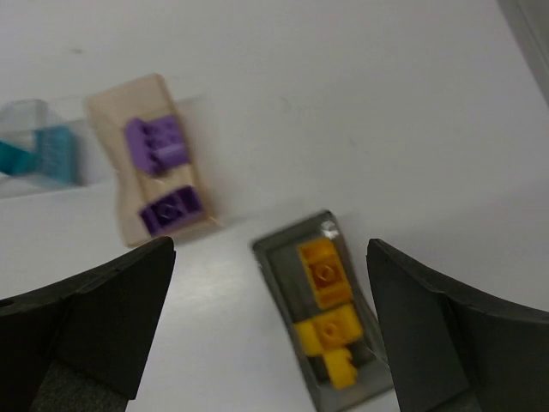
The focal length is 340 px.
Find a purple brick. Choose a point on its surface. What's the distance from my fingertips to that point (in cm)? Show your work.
Where the fingertips would meet: pixel (268, 246), depth ≈ 14.9 cm
Purple brick: pixel (157, 148), depth ≈ 35.8 cm
Forward = object depth − fingertip depth = 35.8 − 14.9 = 20.9 cm
Right of the fingertips ≈ -12.7 cm
Down from the fingertips ≈ -7.8 cm
Total distance = √(forward² + right² + down²) = √(20.9² + (-12.7)² + (-7.8)²) = 25.7 cm
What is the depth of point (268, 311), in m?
0.350
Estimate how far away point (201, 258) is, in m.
0.363
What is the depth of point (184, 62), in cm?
41.2
